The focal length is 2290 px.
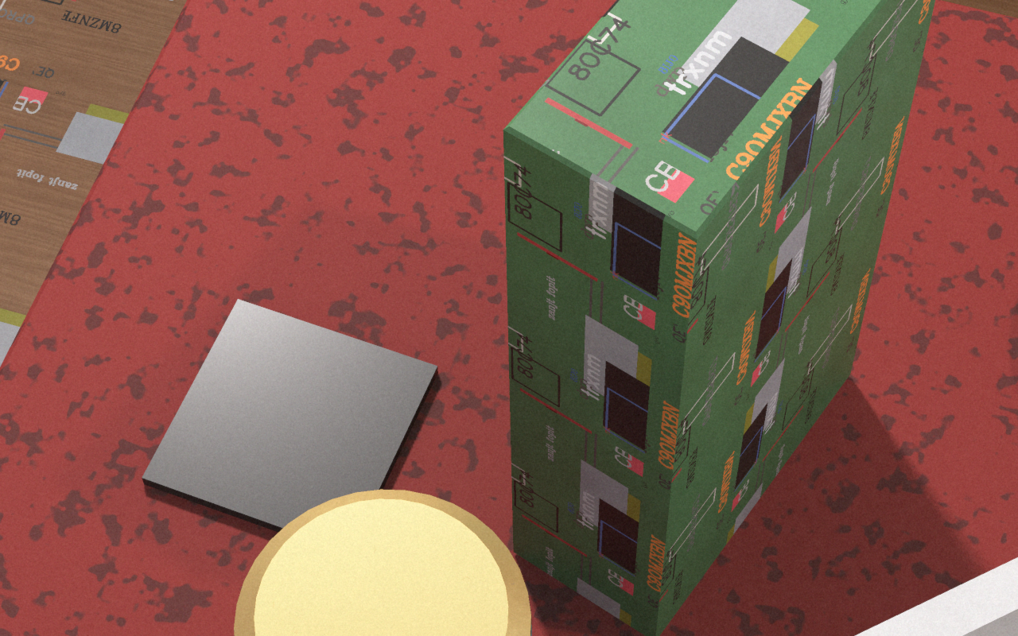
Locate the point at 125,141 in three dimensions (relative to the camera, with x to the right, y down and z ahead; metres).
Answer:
(-0.105, -0.048, 0.625)

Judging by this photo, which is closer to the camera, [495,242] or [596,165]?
[596,165]

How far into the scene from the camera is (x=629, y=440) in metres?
0.47

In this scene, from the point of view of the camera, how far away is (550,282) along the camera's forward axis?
1.452 ft

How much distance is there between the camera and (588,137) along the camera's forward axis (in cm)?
40.8

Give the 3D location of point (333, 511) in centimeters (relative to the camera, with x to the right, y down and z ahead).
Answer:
(-3.2, 3.5, 41.5)

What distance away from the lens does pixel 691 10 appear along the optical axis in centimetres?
42.3

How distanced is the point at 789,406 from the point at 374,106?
0.16 meters

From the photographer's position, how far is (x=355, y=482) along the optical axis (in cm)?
56.5

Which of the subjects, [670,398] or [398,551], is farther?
[670,398]

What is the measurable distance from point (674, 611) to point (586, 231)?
15.5 cm

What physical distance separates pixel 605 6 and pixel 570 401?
0.663ft

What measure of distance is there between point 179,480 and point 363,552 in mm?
165

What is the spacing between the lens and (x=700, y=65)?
0.42 m

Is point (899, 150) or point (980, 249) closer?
point (899, 150)

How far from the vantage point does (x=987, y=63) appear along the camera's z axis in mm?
635

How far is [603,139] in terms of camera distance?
40.8 centimetres
